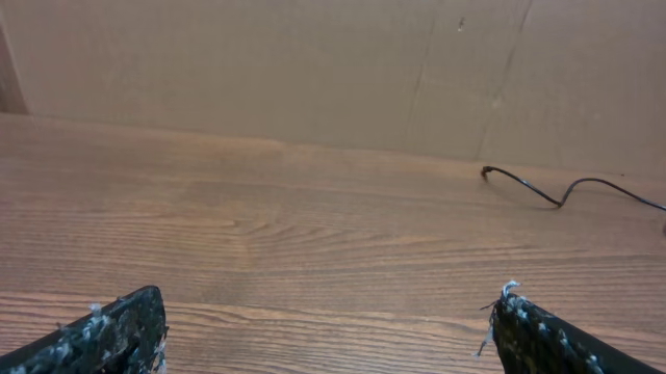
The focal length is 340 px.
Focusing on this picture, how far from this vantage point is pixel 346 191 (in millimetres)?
484

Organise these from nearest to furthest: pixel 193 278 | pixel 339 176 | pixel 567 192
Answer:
pixel 193 278 < pixel 339 176 < pixel 567 192

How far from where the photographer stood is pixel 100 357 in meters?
0.070

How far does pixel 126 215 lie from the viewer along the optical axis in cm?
38.3

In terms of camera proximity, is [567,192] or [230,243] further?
[567,192]

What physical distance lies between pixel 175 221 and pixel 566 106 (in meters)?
0.664

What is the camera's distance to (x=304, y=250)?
14.41 inches

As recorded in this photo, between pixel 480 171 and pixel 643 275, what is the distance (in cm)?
26.4

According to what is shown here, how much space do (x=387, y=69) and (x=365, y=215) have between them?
0.892ft

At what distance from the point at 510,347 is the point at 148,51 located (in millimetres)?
634

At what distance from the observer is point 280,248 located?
14.37 inches

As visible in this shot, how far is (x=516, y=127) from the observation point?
0.620m

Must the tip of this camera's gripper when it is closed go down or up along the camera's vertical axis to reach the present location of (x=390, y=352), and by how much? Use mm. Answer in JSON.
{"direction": "down", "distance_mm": 100}

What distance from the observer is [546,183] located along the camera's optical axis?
1.923 ft

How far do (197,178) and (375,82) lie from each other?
1.072 feet

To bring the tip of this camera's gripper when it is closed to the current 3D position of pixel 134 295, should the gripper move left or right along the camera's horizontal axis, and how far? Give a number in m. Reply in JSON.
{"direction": "left", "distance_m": 0.048}

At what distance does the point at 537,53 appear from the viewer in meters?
0.557

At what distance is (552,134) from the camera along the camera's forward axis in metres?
0.628

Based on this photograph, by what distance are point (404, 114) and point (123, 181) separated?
452mm

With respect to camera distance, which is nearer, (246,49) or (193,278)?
(193,278)

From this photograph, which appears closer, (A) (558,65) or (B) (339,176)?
(B) (339,176)

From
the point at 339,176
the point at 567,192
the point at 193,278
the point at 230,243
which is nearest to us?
the point at 193,278

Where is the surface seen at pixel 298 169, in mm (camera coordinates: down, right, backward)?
(-28, -55, -525)

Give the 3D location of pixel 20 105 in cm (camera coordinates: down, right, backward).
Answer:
(-14.4, -54.9, -58.6)

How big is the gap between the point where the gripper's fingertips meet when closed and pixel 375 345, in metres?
0.208

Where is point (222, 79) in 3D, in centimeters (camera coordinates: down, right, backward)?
(-18.3, -18.9, -57.0)

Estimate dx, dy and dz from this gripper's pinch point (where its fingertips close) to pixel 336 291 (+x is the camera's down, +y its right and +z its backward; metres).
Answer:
(0.065, 0.003, -0.228)
